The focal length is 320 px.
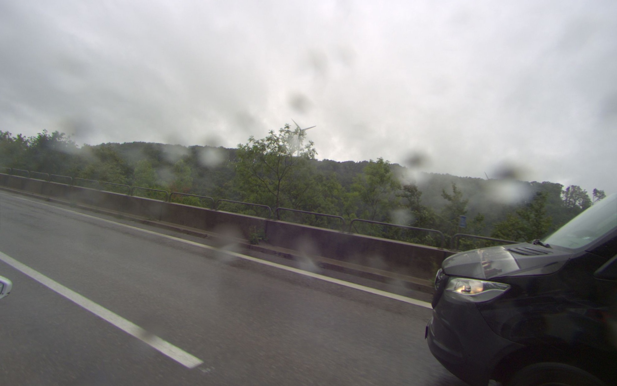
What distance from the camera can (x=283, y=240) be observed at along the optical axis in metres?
9.18

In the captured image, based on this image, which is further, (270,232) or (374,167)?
(374,167)

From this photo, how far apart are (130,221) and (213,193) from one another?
1502cm

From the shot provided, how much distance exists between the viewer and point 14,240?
6360 millimetres

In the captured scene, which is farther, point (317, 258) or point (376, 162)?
point (376, 162)

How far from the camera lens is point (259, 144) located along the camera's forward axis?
14796 mm

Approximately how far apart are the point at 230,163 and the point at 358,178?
24.3 ft

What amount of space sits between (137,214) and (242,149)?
19.0ft

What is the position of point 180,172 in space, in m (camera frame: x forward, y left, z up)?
(34.60, 14.12, 3.05)

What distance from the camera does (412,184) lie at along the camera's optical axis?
13.5m

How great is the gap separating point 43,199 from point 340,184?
49.3 ft

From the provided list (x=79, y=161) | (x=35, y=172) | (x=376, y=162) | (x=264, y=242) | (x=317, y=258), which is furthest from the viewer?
(x=79, y=161)

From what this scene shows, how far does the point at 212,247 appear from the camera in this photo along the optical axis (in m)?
8.56

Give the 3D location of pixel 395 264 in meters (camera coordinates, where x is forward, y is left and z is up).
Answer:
(7.54, -2.03, -1.44)

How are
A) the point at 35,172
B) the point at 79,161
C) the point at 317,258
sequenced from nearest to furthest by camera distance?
the point at 317,258 → the point at 35,172 → the point at 79,161

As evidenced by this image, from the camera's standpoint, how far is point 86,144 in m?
34.8

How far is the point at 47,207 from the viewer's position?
42.3ft

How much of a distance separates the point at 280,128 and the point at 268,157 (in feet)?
5.39

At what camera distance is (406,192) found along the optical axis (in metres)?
13.8

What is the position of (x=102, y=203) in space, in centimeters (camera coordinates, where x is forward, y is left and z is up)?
(1397, 911, -8)

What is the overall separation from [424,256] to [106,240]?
7548 millimetres

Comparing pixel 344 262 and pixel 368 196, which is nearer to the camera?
pixel 344 262

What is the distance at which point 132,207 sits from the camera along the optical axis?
509 inches
